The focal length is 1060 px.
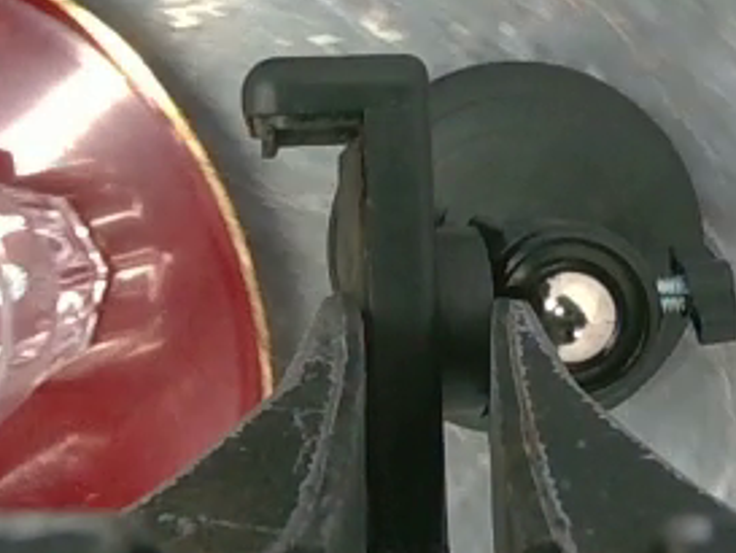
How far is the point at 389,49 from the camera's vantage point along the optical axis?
1.092 ft

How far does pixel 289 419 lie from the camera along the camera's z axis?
10.5 cm

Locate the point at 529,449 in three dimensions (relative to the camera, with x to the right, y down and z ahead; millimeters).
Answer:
(15, 15, 95)

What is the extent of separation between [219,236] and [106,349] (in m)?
0.055

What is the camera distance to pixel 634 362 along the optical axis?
0.187m

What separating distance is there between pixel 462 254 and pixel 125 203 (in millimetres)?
217

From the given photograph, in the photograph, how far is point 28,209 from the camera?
0.323 m

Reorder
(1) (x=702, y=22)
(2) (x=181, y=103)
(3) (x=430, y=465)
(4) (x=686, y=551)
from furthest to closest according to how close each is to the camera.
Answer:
1. (2) (x=181, y=103)
2. (1) (x=702, y=22)
3. (3) (x=430, y=465)
4. (4) (x=686, y=551)

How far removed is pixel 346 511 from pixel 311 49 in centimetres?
26.9

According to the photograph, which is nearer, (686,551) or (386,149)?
(686,551)

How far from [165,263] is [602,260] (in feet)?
0.627

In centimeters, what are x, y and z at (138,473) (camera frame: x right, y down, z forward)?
(-7.3, 6.2, 35.1)

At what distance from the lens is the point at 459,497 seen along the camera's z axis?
0.345 m

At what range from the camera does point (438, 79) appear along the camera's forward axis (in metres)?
0.321

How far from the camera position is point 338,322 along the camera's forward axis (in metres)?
0.138

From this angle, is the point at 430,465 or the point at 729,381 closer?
the point at 430,465

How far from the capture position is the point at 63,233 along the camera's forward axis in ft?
1.086

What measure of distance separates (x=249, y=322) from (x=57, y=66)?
0.336 feet

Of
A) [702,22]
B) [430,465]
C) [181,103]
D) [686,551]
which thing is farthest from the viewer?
[181,103]

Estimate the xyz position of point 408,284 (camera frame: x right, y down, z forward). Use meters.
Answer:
(0.005, 0.001, 0.139)

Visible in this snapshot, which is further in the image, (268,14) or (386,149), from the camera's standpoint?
(268,14)

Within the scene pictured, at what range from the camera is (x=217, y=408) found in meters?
0.345
